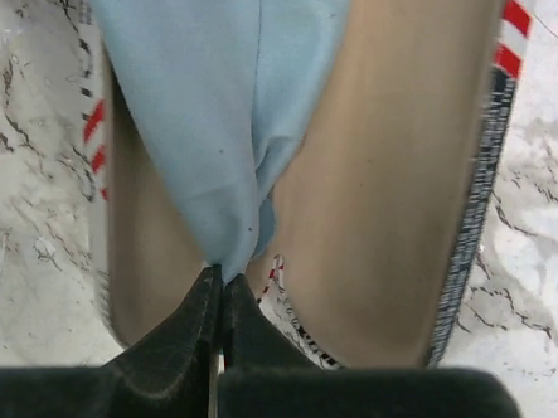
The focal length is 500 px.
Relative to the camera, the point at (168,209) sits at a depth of 13.3cm.
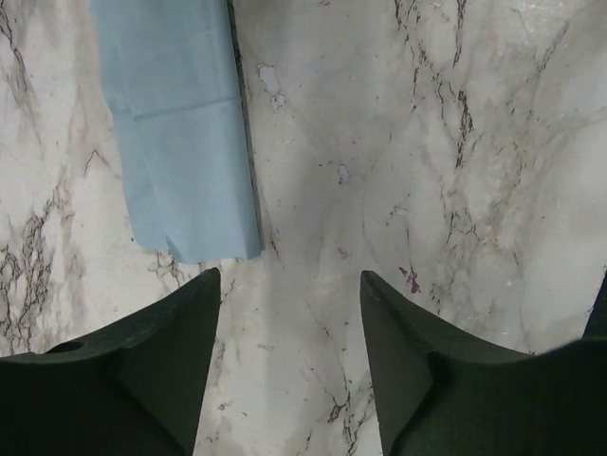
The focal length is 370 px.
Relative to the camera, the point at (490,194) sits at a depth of 15.6cm.
